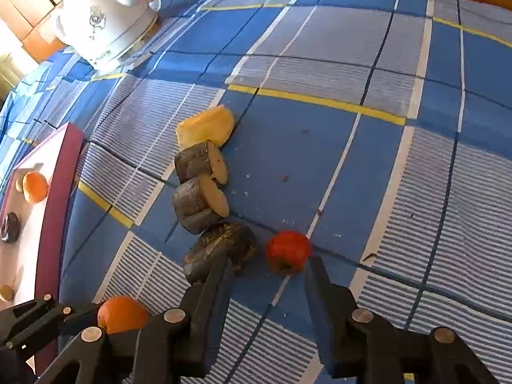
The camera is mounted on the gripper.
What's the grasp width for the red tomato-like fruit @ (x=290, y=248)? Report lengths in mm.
25 mm
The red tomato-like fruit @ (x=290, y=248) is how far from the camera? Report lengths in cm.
14.8 cm
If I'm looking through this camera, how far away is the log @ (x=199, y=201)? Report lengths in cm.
16.1 cm
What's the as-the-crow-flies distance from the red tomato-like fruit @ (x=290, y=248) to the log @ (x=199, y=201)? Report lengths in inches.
2.3 in
